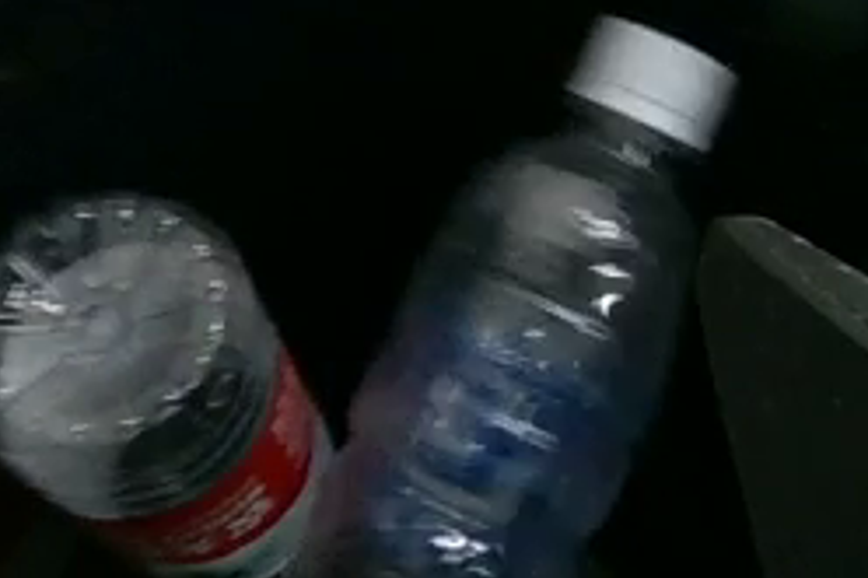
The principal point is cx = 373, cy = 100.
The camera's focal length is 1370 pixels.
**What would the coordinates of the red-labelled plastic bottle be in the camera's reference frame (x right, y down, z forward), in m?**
[-0.046, 0.062, 0.280]

